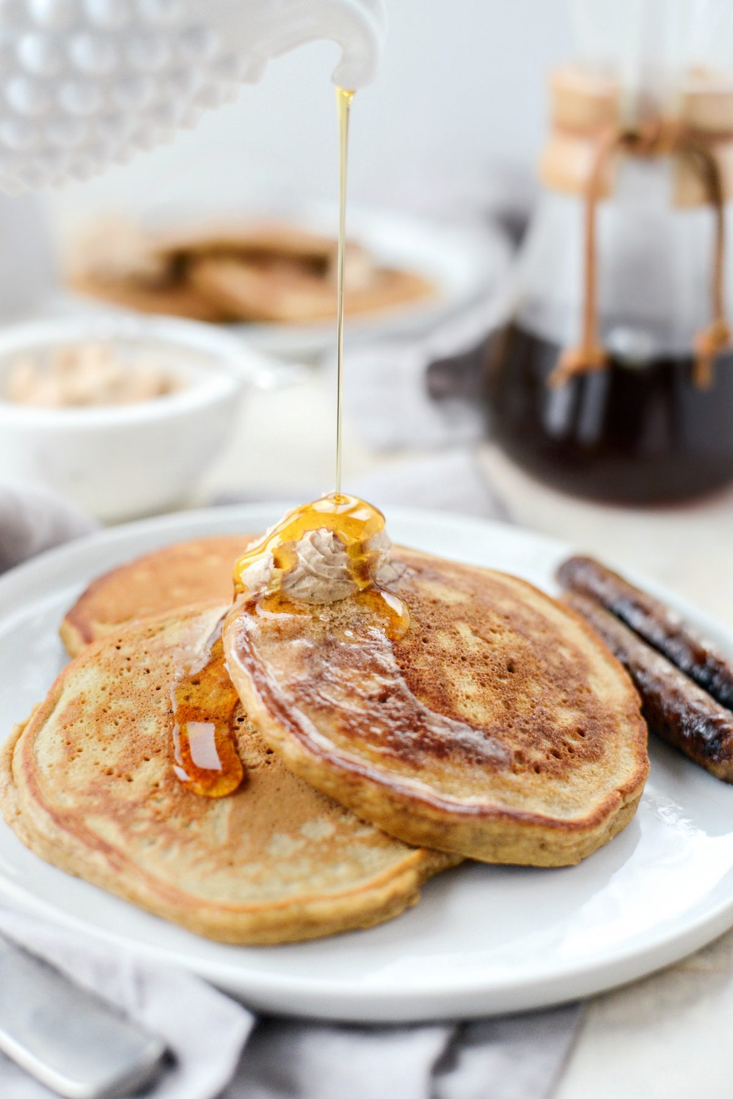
The dollop of cinnamon butter seen at x=321, y=568 and the round pancake seen at x=451, y=713 are 5 centimetres apart.
From where the picture was taken, the dollop of cinnamon butter seen at x=321, y=568 is about 41 centimetres away.
In camera coordinates, the whipped butter swirl seen at x=322, y=556 has a depth of 41 centimetres.
From where the picture was taken, the round pancake seen at x=451, y=713 is about 40 centimetres away.
Pixel x=705, y=396 sits 57 centimetres from the camera.
Looking at pixel x=7, y=887 and pixel x=602, y=468, the camera sits closer to pixel x=7, y=887.
